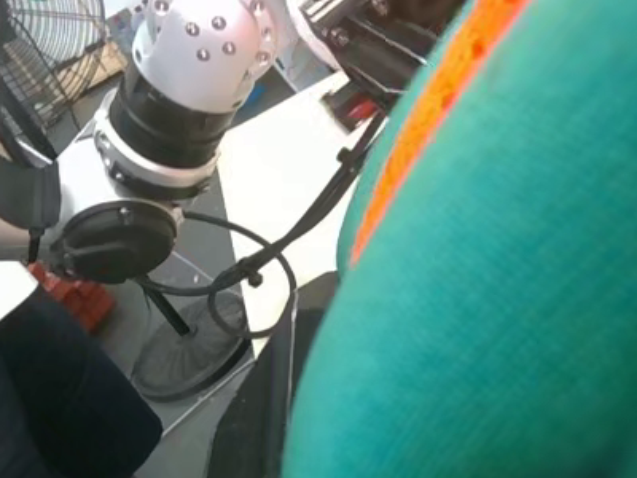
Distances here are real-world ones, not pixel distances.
Any idea how far pixel 191,182 is from pixel 70,257? Say it as you would aloud.
Three inches.

Give the depth of pixel 531,230 relative to the camera. Say it as you would aloud.
Two inches.

Between pixel 343,426 and pixel 531,230, how far is it? Say it as you would aloud.
One inch.

Is the gap between the camera and pixel 191,182 smaller than 5.6 inches? (yes/no)
No.

Based on this photo, what's the distance between pixel 510,136 and pixel 312,24? Say it as you would aloud.
Five inches.

Estimate depth: pixel 343,426. Say it as you would aloud.
Two inches.

From where this photo was taken, how far away is pixel 88,214? Say it as you would aloud.
Twelve inches.

Note to self: check how much farther pixel 312,24 is from the camera than pixel 510,136. Say it as you would aloud.
Five inches.

